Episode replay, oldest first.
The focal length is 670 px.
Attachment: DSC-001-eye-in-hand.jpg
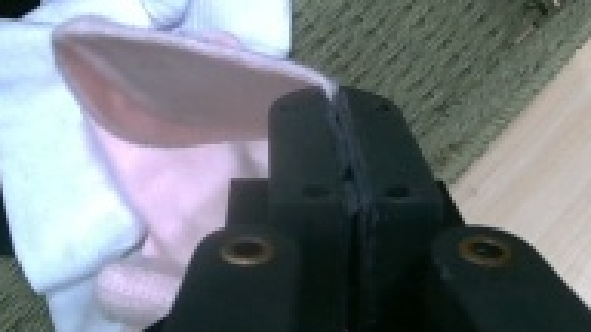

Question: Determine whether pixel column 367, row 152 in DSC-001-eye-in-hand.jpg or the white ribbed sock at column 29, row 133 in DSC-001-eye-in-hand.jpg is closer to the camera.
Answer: pixel column 367, row 152 in DSC-001-eye-in-hand.jpg

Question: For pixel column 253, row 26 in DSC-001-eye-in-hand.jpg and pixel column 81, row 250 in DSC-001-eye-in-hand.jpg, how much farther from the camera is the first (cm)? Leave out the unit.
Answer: 6.2

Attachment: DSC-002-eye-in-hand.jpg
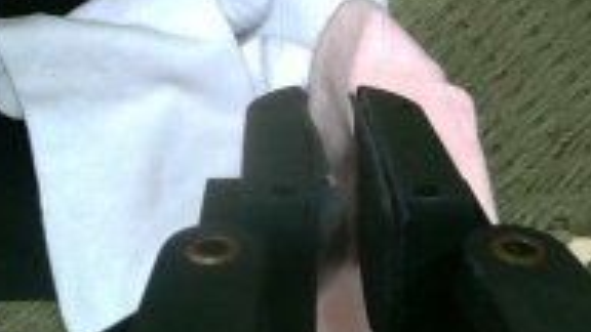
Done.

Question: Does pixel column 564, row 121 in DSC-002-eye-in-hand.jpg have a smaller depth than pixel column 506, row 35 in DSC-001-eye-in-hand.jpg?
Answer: yes

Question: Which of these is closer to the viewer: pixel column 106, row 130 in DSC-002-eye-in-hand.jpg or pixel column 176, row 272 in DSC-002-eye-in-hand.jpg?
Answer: pixel column 176, row 272 in DSC-002-eye-in-hand.jpg

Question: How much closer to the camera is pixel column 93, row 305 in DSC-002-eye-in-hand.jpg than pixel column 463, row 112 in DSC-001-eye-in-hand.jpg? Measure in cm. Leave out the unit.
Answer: 9.2

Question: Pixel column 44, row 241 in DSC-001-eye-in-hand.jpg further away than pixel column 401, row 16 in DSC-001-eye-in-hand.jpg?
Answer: no

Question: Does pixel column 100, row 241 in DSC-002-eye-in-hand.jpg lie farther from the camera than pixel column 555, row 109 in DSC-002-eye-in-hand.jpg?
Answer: no

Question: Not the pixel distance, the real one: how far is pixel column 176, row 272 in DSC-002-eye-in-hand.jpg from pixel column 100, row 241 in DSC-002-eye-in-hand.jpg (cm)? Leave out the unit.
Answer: 16.3

